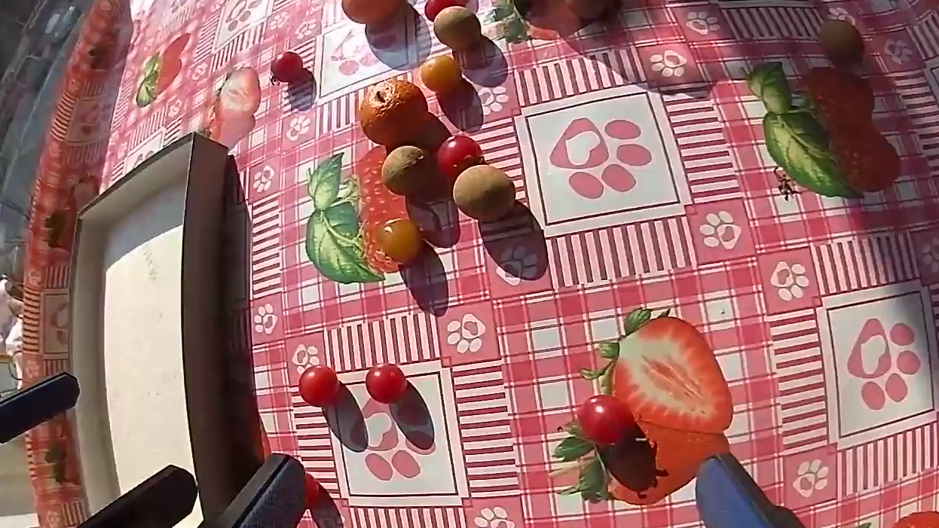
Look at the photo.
If this photo were flipped top-to-bottom, on which side of centre would the shallow white tray @ [144, 326] be: right or left?

left

If the camera panned left, would the shallow white tray @ [144, 326]'s distance from the centre of the view grow?

no

